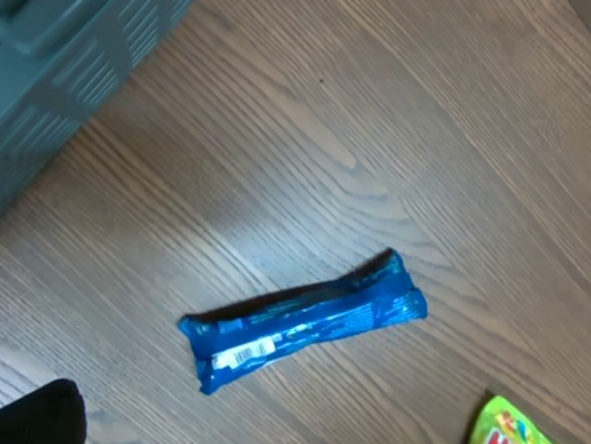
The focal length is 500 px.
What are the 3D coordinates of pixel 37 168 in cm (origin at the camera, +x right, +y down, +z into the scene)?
(-17.1, -3.6, 34.9)

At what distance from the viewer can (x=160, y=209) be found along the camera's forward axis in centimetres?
39.4

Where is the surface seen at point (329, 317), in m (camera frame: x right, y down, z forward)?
(0.027, 0.075, 0.391)

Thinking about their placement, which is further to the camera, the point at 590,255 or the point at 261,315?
the point at 590,255

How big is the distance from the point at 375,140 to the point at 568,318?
0.882ft

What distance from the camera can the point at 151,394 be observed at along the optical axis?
40.4cm

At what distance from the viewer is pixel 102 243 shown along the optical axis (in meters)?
0.388

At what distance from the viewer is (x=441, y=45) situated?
427mm

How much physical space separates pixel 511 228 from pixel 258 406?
0.280 meters

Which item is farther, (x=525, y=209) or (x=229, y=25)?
(x=525, y=209)

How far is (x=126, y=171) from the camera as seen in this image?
1.272 ft

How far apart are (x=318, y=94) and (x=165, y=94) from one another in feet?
0.391

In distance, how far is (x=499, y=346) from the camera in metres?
0.460

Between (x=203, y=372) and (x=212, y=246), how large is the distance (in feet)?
0.318

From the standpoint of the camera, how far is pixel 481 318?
45.4cm

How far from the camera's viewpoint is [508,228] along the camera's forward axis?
453 millimetres

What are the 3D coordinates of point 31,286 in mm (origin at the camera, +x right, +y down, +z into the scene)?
(-193, 48, 382)

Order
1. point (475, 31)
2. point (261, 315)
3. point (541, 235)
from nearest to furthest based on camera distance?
point (261, 315), point (475, 31), point (541, 235)

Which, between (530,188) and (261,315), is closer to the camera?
(261,315)

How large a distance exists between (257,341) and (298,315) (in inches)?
1.48

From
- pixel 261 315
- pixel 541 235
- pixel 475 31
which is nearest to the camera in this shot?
pixel 261 315

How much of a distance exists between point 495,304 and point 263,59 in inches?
11.92

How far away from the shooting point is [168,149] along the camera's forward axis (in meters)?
0.392
